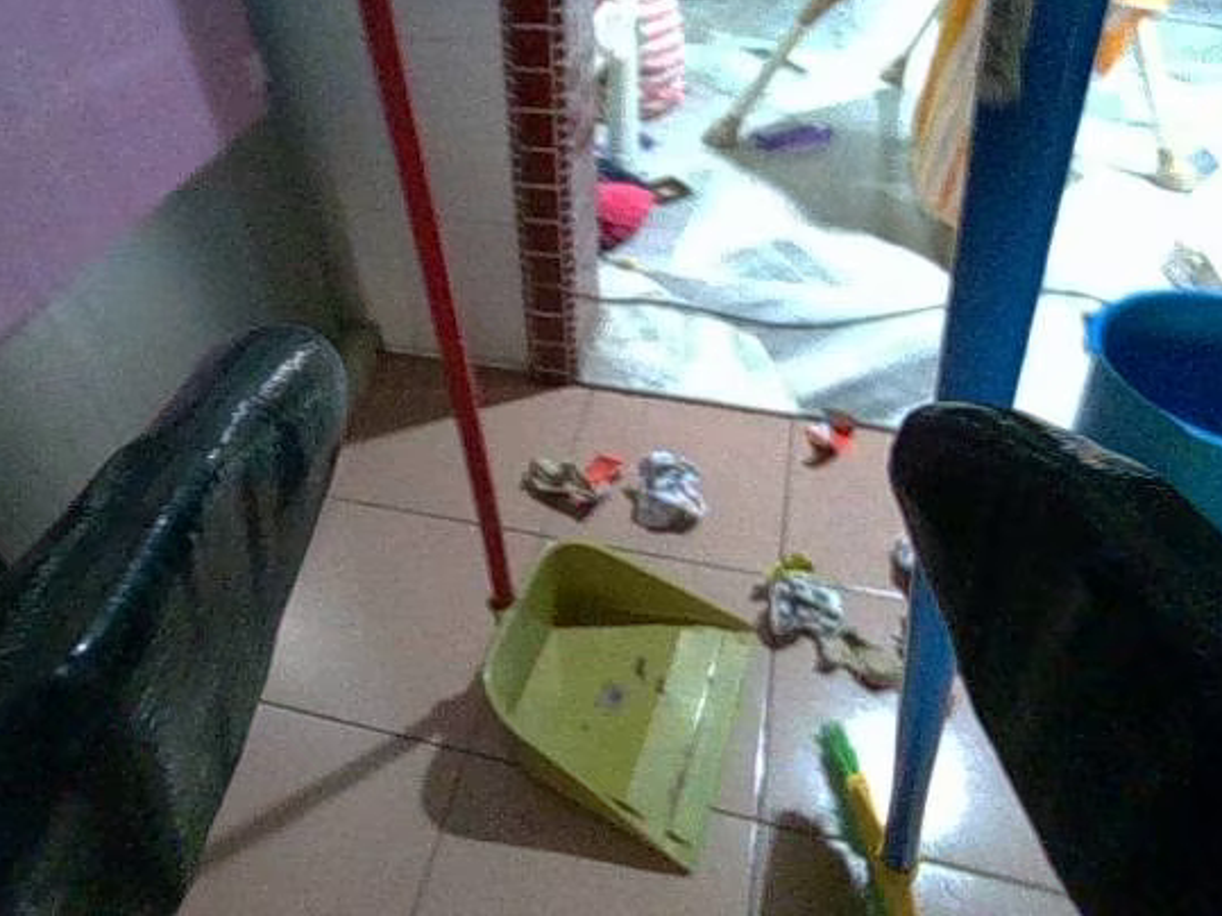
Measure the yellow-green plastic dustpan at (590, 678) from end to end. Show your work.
Real size ≈ 26.5 cm
Edges: (497, 628), (724, 751)
Apparent size = √((724 − 497)² + (751 − 628)²) = 258 px
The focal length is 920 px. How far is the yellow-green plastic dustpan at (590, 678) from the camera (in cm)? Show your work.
Distance from the camera = focal length × real size ÷ apparent size = 920 × 26.5 ÷ 258 = 94.5 cm
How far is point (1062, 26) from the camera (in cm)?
18.4
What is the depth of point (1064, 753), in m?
0.07
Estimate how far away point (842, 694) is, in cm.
98.3
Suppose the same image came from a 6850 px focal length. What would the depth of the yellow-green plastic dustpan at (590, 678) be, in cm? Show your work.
Distance from the camera = focal length × real size ÷ apparent size = 6850 × 26.5 ÷ 258 = 703.6 cm
